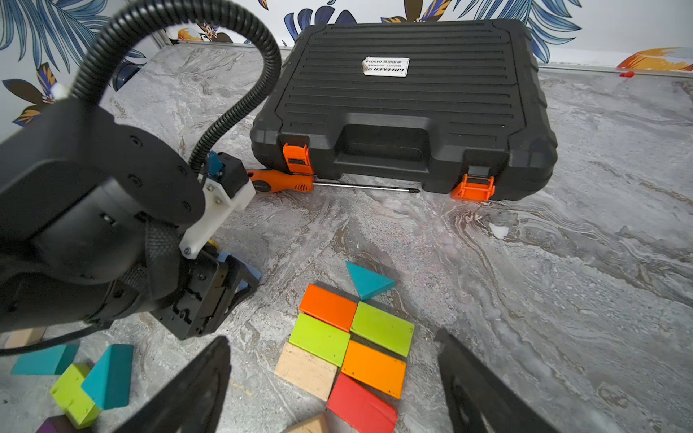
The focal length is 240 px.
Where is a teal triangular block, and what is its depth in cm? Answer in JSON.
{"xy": [367, 280], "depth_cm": 26.1}
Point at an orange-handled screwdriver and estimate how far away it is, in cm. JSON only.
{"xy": [280, 180], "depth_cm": 34.8}
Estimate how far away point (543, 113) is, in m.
0.27
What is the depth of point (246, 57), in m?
0.57
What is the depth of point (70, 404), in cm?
25.6
